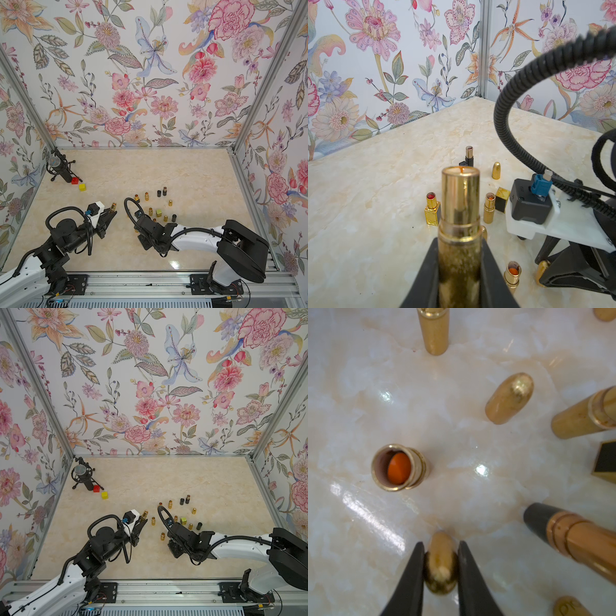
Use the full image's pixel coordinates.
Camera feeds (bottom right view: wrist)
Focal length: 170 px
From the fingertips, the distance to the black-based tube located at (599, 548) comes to 2.7 in.
